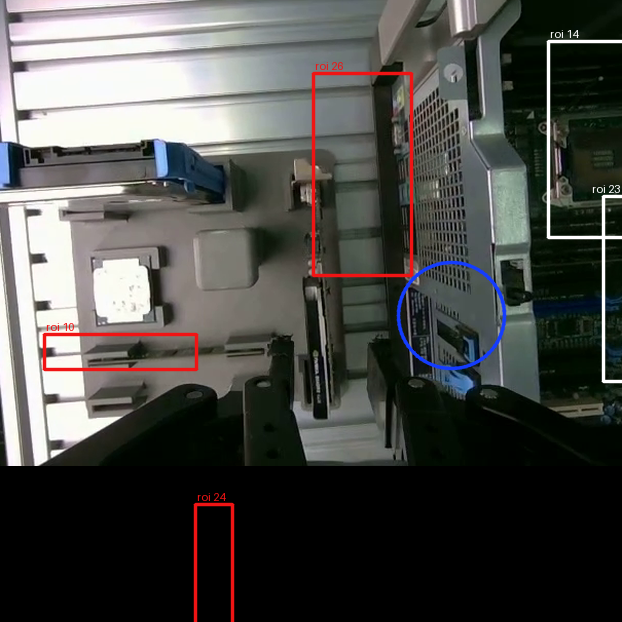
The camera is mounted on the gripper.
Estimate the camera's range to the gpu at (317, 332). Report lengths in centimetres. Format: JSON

{"result_cm": 25.9}

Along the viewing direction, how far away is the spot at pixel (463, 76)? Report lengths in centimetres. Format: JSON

{"result_cm": 18.4}

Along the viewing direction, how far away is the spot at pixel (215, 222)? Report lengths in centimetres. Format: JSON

{"result_cm": 33.1}

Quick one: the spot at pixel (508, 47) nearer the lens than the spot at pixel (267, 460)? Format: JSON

{"result": false}

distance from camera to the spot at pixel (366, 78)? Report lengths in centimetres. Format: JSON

{"result_cm": 33.4}

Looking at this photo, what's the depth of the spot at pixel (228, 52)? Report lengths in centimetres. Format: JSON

{"result_cm": 33.4}

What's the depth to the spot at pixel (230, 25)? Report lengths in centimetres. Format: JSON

{"result_cm": 33.3}

